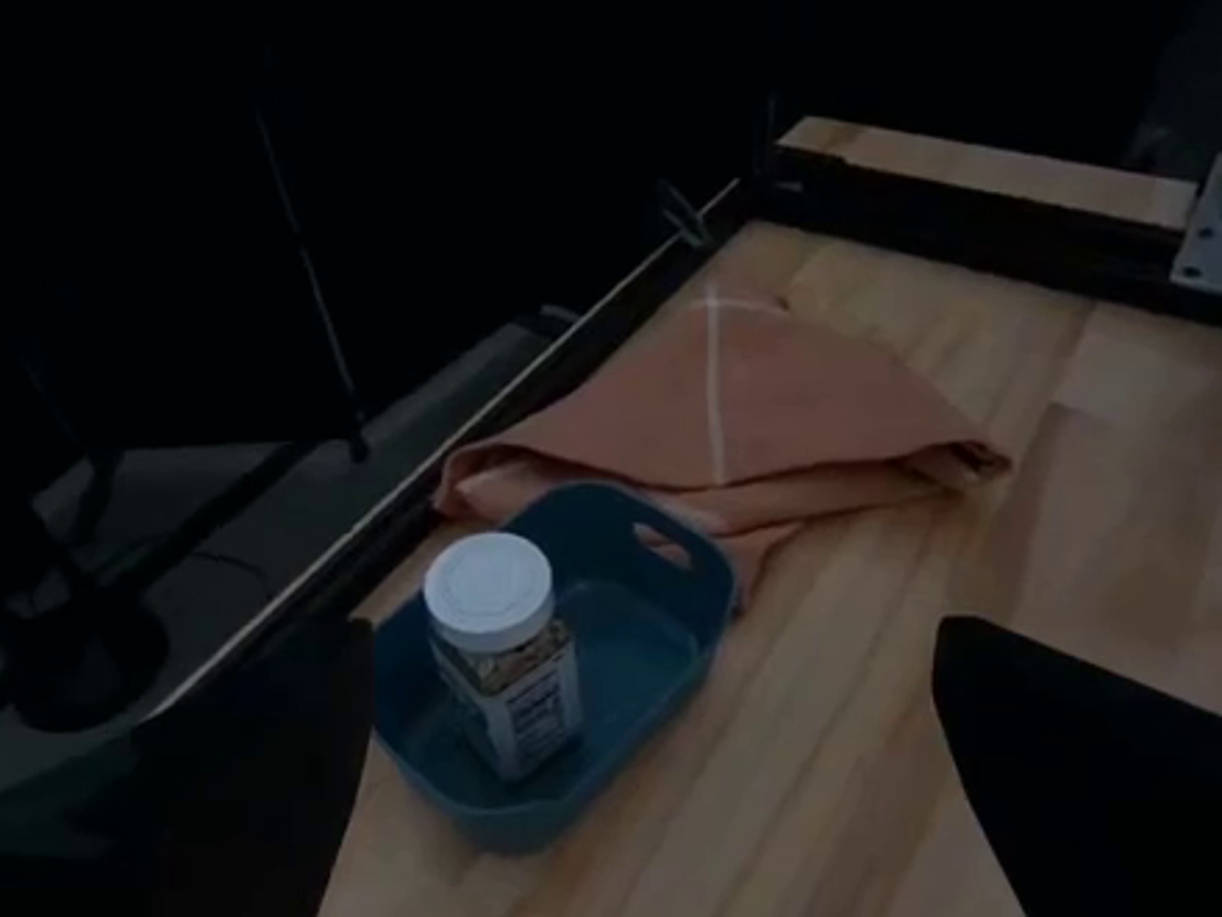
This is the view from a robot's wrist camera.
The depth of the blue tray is forty-three centimetres.
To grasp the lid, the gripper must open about four centimetres.
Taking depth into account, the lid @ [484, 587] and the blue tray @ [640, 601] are thirteen centimetres apart.
